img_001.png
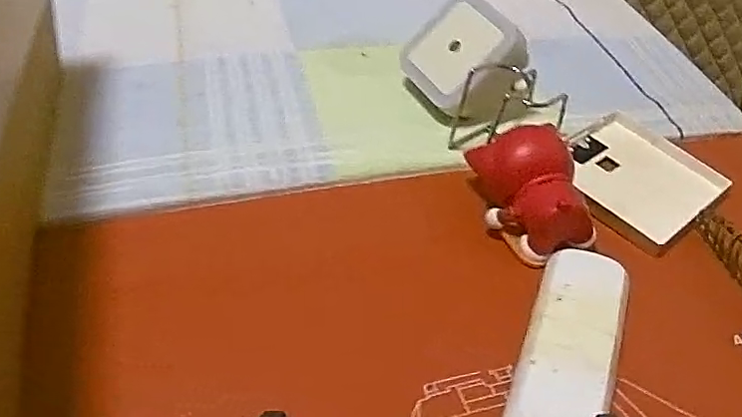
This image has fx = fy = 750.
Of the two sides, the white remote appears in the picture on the right.
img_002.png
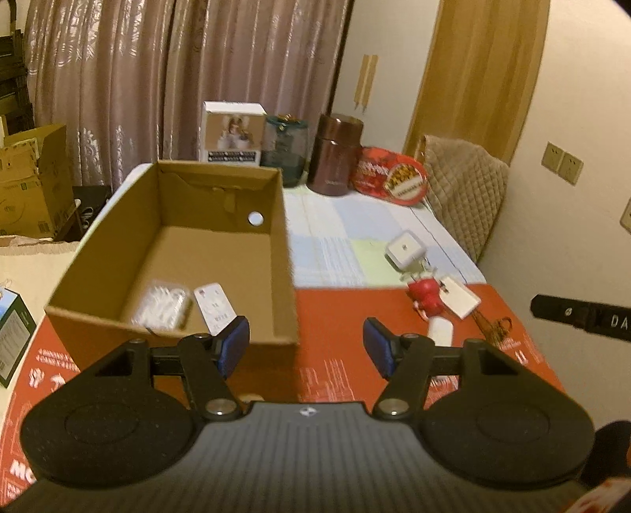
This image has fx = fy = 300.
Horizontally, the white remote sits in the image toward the left.
